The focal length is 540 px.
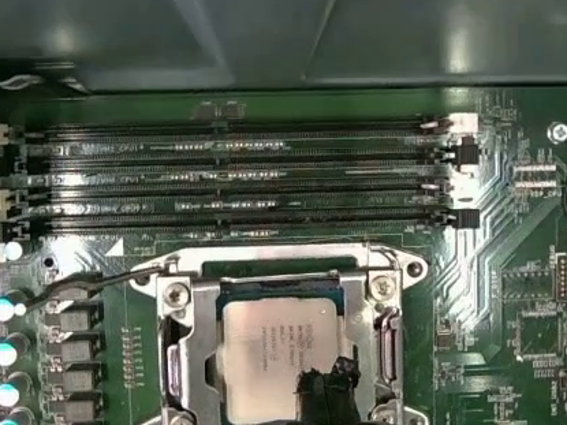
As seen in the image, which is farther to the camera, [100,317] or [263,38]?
[100,317]

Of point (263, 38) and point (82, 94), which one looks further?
point (82, 94)

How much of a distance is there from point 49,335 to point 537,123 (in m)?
0.187

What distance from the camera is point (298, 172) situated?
186 millimetres

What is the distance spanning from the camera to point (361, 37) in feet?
0.375

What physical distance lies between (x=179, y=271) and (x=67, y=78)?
72mm

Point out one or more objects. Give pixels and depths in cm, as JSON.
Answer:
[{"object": "lever", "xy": [85, 283], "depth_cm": 18.6}]

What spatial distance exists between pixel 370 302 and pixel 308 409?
0.057 meters

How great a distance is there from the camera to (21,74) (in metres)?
0.158

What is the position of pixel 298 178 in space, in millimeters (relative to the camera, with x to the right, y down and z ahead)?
(5, -12, 186)

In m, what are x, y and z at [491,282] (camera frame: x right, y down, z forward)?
(0.074, 0.025, 0.193)

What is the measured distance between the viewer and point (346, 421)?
0.422 feet

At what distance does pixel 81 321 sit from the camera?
0.603 ft

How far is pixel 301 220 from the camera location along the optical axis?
0.615 feet

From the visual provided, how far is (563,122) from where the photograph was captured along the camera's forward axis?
0.189 metres

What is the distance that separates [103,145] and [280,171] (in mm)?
61

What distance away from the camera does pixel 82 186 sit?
0.184 metres
